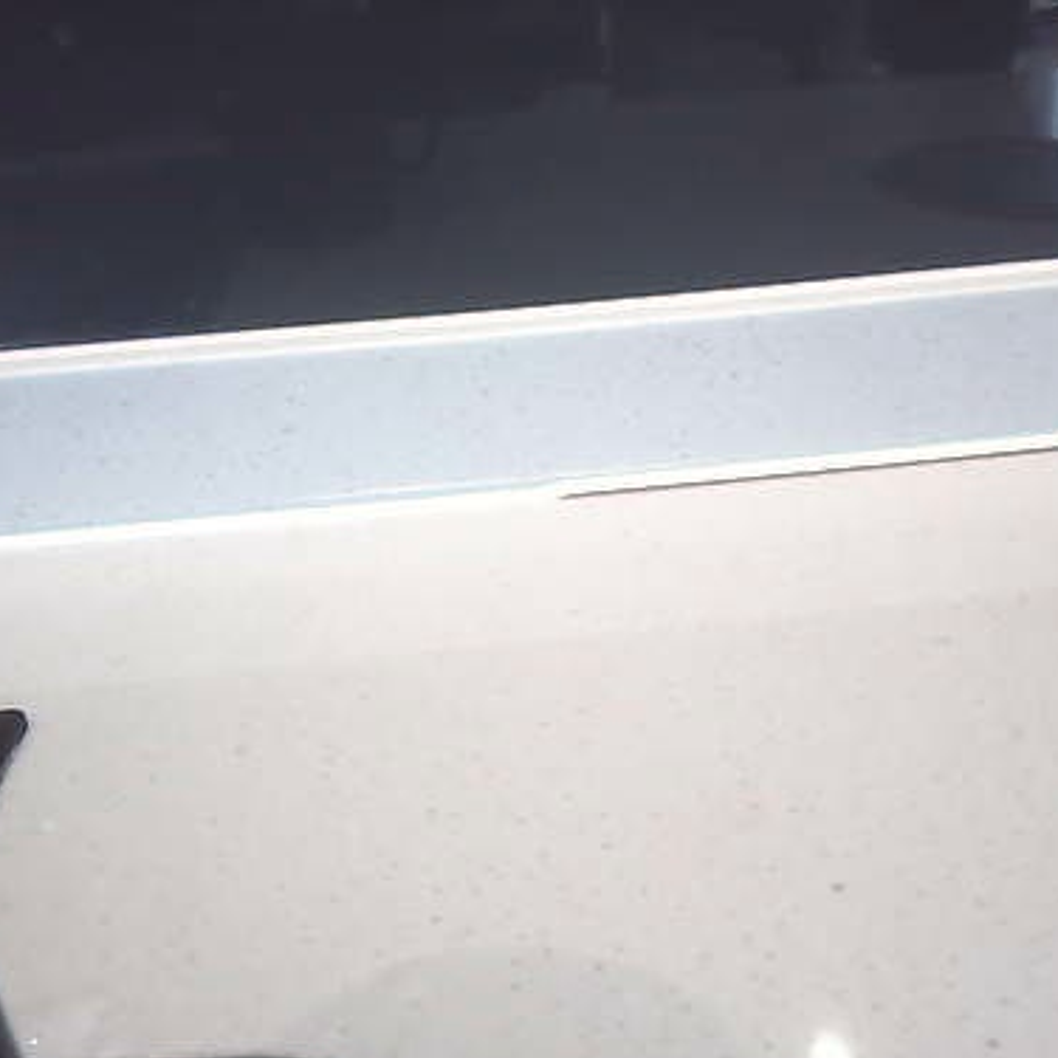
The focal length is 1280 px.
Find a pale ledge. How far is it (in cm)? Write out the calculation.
Pixel: (557, 396)
Endpoints: (553, 310), (568, 481)
Size in pixels = sqrt((568 - 553)^2 + (481 - 310)^2) = 172 px
Real size ≈ 5.2 cm
Depth = focal length * real size / size in pixels = 1280 * 5.2 / 172 = 38.7 cm
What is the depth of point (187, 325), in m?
0.394
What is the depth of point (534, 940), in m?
0.233
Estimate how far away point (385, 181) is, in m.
0.379
